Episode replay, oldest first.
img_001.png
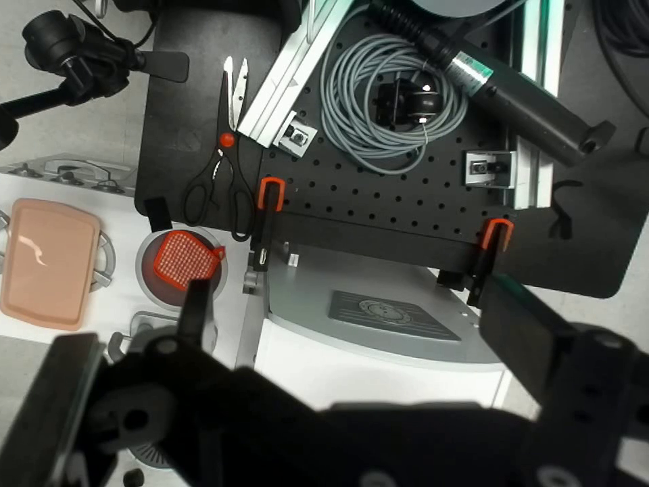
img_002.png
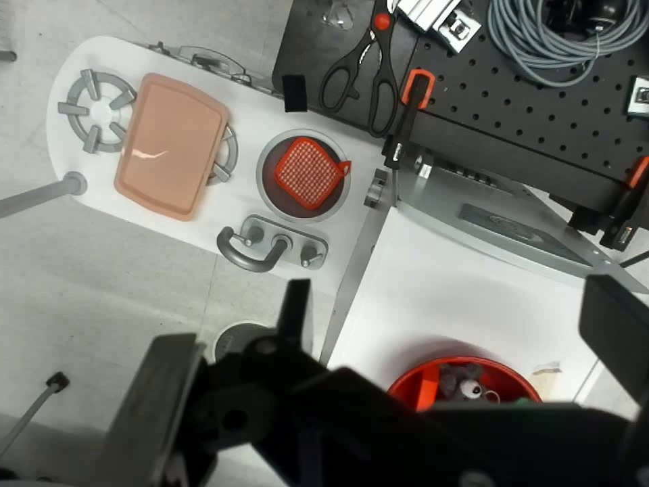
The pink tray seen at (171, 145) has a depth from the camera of 84.1 cm.
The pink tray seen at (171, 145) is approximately 15.4 cm in width.
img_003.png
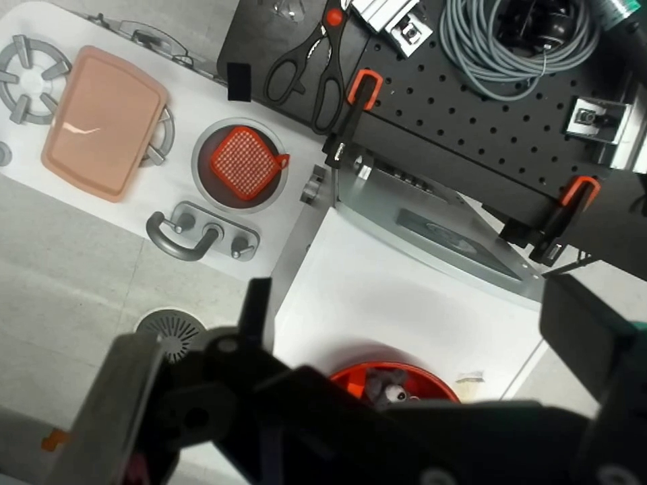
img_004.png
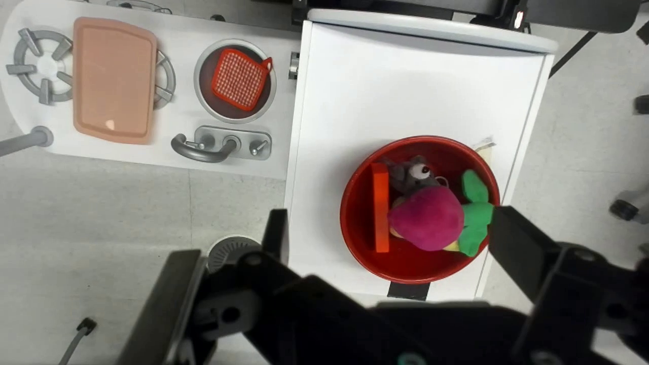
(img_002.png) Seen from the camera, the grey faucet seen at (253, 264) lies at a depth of 76.1 cm.
